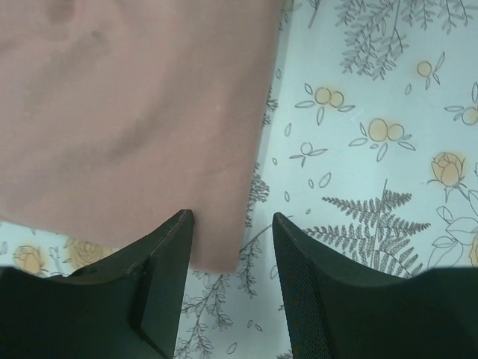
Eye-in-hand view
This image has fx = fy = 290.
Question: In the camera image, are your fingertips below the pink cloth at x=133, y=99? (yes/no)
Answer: Yes

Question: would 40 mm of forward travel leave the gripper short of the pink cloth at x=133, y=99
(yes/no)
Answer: Yes

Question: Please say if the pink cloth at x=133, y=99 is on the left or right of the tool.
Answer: Left

